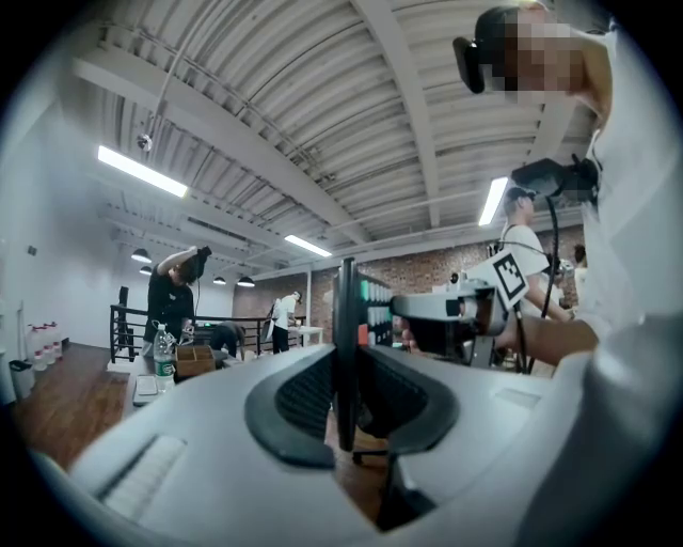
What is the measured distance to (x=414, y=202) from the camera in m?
2.662

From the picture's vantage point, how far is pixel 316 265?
4.787m

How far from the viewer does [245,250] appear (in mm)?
4628

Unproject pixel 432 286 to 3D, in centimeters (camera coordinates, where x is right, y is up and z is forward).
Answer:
(192.4, -43.2, 315.4)

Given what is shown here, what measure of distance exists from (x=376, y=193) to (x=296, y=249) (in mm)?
2595

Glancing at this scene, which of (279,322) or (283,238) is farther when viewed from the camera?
(283,238)

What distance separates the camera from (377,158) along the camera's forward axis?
1828 millimetres

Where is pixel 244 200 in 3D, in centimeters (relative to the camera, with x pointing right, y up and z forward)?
(-171.1, 116.7, 247.3)

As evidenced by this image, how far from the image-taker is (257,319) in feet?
10.756

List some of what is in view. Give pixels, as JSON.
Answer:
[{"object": "calculator", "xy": [345, 331]}]

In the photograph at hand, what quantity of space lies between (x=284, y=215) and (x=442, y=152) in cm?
283.7

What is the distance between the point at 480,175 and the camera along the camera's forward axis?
72.63 inches

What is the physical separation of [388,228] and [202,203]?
3.881 meters

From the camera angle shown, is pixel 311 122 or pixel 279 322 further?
pixel 279 322

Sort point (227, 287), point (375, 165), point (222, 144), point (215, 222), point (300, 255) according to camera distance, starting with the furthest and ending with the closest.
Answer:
point (227, 287) > point (300, 255) > point (215, 222) > point (375, 165) > point (222, 144)

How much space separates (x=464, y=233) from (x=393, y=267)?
70.31 inches

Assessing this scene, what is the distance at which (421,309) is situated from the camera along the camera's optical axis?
157 millimetres

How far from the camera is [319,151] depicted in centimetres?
171.1
